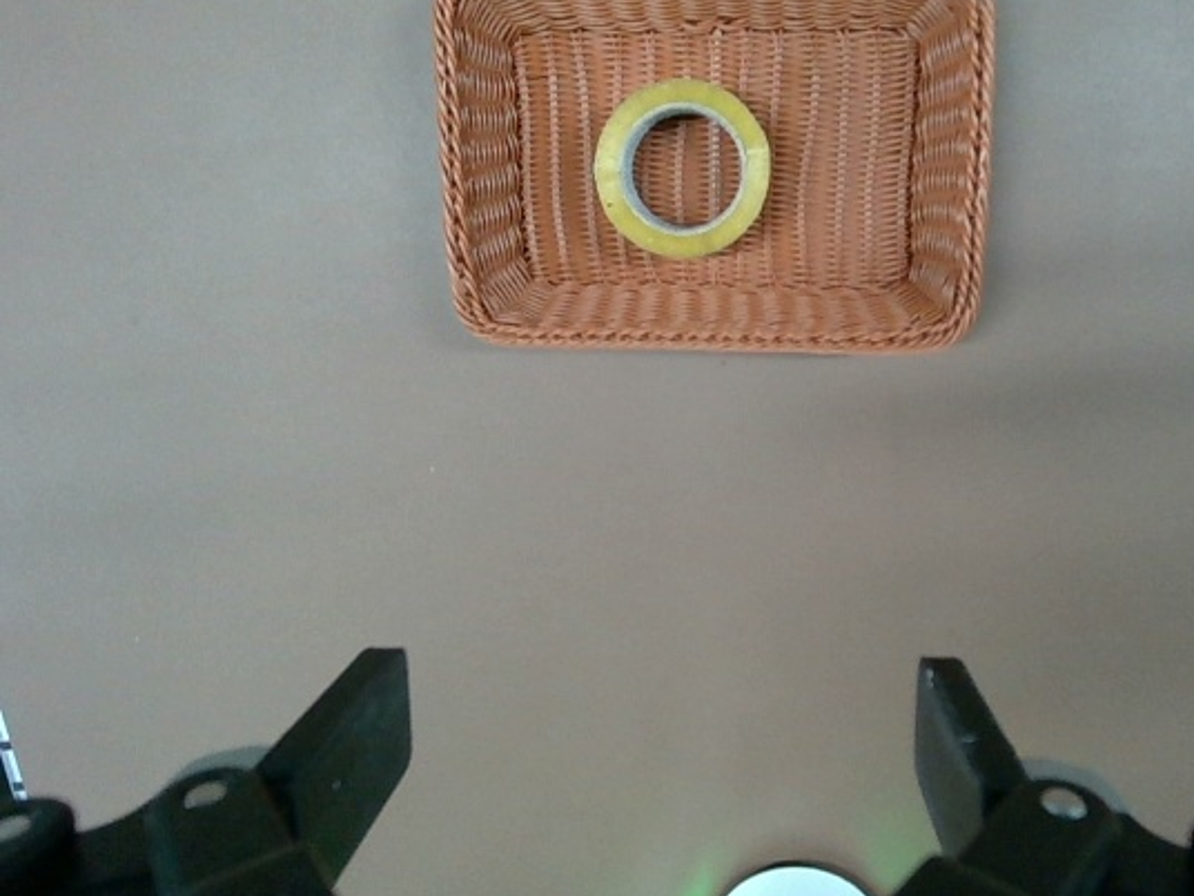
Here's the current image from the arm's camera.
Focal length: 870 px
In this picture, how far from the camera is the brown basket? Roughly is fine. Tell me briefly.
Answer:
About 581 millimeters.
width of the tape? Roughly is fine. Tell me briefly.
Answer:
Just about 113 millimeters.
